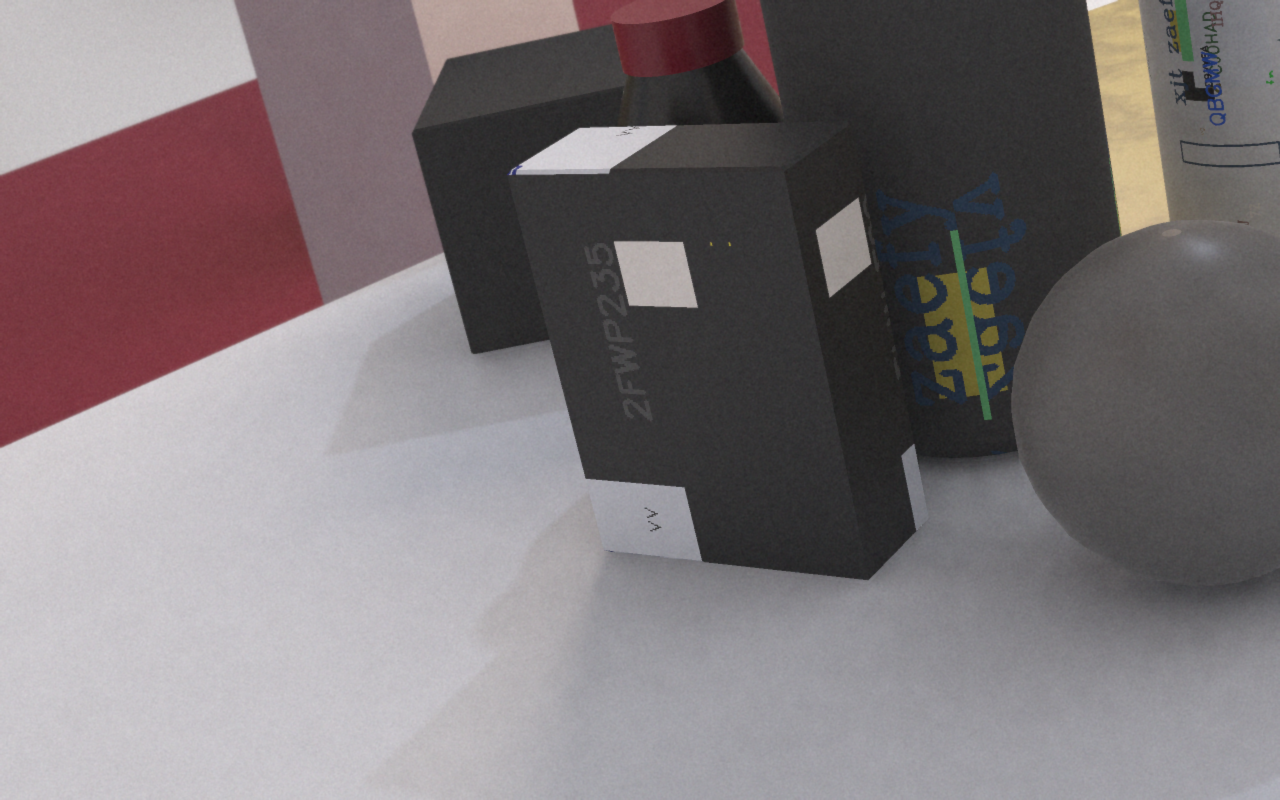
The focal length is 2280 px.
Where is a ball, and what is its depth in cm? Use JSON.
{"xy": [1160, 402], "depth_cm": 41.6}
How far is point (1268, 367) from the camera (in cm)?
41.3
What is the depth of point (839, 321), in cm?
47.1
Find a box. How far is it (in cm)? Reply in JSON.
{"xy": [724, 343], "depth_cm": 48.0}
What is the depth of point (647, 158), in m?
0.478
